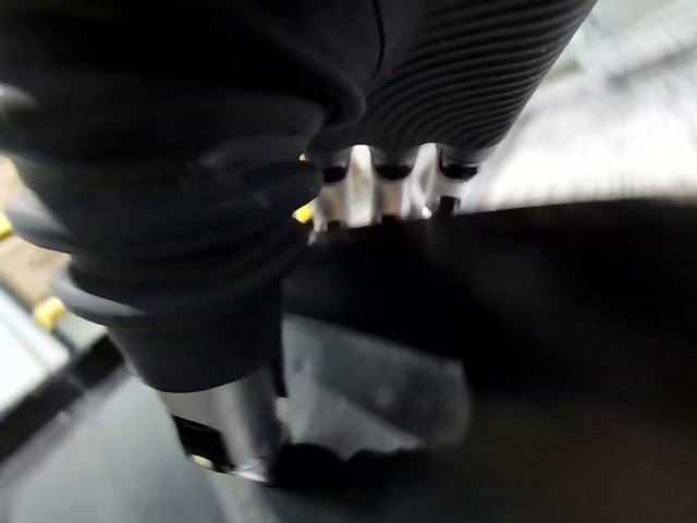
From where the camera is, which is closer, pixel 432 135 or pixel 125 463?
pixel 432 135

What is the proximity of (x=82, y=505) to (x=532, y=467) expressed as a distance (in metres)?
0.172

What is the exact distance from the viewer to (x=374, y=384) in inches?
4.56

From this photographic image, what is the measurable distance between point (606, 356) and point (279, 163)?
0.329 feet

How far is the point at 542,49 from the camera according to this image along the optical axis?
0.068 m

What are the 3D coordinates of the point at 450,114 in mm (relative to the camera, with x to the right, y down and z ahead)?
(27, -41, 85)

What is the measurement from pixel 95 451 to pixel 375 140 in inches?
7.48

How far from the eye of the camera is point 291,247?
0.075 m

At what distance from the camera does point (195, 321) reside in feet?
0.214

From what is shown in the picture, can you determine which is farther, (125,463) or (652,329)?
(125,463)

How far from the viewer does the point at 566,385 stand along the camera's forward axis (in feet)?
0.306

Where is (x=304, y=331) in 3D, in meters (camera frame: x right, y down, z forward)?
(-0.016, 0.023, 0.135)

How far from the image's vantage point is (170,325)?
0.064 m

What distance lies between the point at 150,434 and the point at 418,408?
0.121 metres

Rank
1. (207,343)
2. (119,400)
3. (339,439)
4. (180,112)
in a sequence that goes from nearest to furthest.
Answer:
1. (180,112)
2. (207,343)
3. (339,439)
4. (119,400)

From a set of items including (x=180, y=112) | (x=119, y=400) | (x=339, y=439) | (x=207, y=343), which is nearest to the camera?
(x=180, y=112)

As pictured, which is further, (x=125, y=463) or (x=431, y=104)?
(x=125, y=463)

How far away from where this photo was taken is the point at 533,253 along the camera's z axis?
9.2cm

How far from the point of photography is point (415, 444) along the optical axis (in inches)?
3.95

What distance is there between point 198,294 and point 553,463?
0.299 ft

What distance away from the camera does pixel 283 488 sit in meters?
0.099

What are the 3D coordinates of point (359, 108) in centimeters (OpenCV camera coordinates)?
(0.3, -3.2, 6.4)
